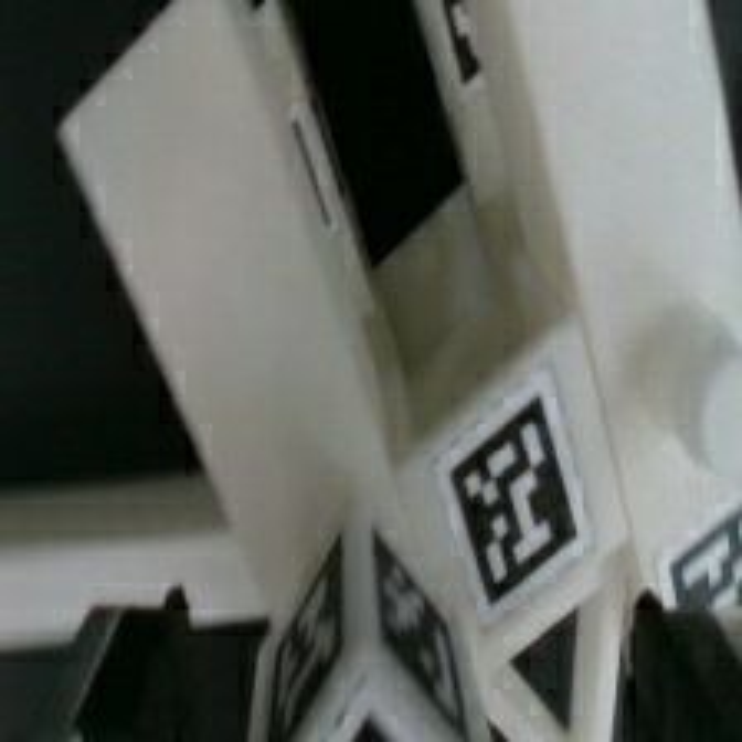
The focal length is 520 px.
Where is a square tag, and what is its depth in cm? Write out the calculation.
Position in the image: (511, 491)
Edge pixels: (450, 516), (574, 481)
Apparent span = sqrt((574 - 450)^2 + (516 - 481)^2) = 129 px
Real span ≈ 2.6 cm
Depth = focal length * real span / apparent span = 520 * 2.6 / 129 = 10.5 cm
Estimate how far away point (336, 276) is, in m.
0.10
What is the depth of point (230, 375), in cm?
9.7
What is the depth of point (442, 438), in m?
0.10
